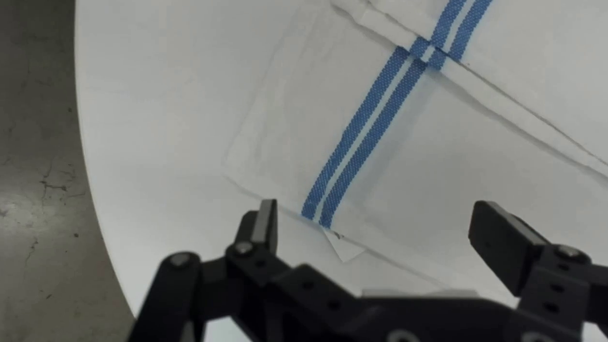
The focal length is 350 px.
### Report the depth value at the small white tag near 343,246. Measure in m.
0.267 meters

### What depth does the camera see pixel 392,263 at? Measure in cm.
27.3 centimeters

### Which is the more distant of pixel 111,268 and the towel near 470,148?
pixel 111,268

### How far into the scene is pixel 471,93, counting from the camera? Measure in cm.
24.1 centimeters

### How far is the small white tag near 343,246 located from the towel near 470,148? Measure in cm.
11.6 centimeters

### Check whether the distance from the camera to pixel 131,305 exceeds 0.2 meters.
yep

